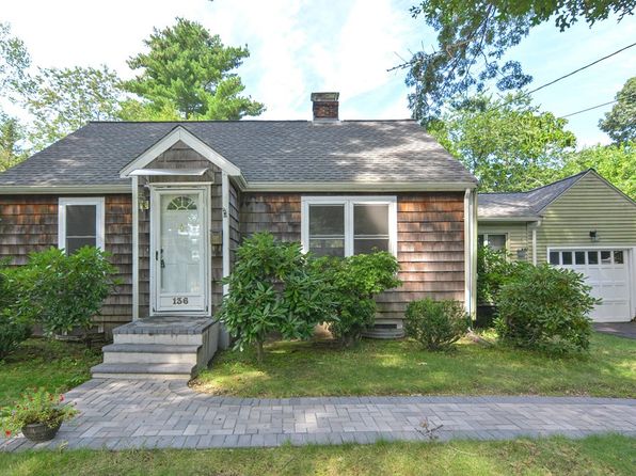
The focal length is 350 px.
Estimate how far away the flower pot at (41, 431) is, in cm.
289.3
